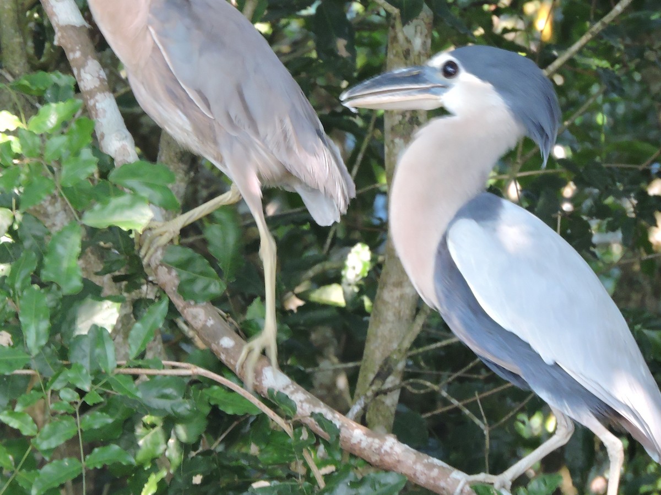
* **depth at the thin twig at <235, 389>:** 693 millimetres
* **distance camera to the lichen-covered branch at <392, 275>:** 990 millimetres
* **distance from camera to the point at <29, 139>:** 671 millimetres
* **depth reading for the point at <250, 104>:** 889 millimetres
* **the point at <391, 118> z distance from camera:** 1001 millimetres
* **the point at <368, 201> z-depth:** 1170 millimetres
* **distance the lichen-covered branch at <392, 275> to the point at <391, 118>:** 137 millimetres
